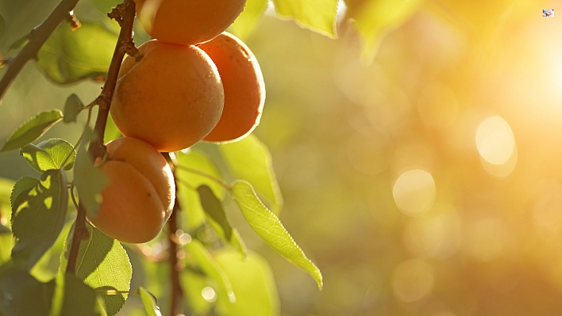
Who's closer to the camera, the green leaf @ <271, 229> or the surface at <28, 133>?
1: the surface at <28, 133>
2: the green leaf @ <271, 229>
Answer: 1: the surface at <28, 133>
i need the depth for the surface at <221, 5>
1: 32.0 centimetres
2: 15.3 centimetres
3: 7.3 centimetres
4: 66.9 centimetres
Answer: 1: 32.0 centimetres
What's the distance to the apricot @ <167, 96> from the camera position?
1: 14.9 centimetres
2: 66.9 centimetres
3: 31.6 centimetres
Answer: 3: 31.6 centimetres
